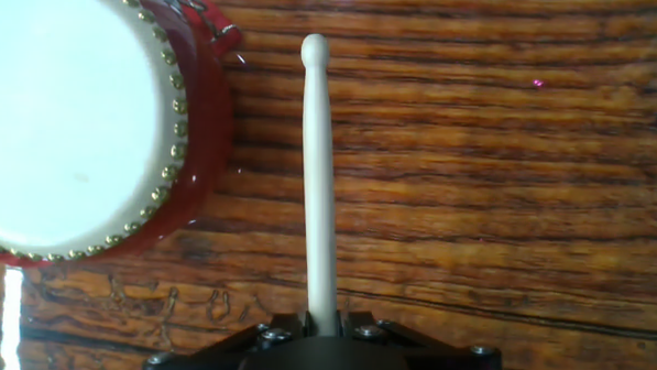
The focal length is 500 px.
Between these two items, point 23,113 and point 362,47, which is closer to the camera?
point 23,113

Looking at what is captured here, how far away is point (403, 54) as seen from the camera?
1.207 ft

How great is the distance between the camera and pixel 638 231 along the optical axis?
36.6 centimetres

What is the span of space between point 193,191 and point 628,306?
32.6 cm

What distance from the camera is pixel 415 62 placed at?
0.37m

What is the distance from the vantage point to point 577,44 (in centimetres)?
35.8

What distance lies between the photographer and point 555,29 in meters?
0.36

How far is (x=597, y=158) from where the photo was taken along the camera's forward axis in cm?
36.4

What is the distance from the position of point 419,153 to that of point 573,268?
0.14 meters

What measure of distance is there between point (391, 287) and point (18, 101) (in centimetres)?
27.4

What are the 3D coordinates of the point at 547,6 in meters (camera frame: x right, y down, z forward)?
(0.157, -0.128, 0.357)

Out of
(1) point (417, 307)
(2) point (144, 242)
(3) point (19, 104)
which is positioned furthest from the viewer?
(1) point (417, 307)

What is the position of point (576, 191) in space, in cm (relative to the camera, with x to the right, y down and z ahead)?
(18.2, 0.4, 36.7)

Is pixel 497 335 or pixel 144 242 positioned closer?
pixel 144 242

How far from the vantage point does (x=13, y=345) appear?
412 millimetres

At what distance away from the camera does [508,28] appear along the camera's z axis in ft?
1.18

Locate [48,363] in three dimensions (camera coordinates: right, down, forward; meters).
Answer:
(-0.229, 0.146, 0.411)

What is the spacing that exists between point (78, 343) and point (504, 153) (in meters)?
0.37

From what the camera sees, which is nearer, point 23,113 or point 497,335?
point 23,113

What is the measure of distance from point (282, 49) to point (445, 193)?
16.4 cm

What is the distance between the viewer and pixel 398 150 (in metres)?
0.37

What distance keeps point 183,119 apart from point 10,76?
0.10 meters

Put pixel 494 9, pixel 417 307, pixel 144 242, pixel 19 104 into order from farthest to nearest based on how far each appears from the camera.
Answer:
1. pixel 417 307
2. pixel 494 9
3. pixel 144 242
4. pixel 19 104
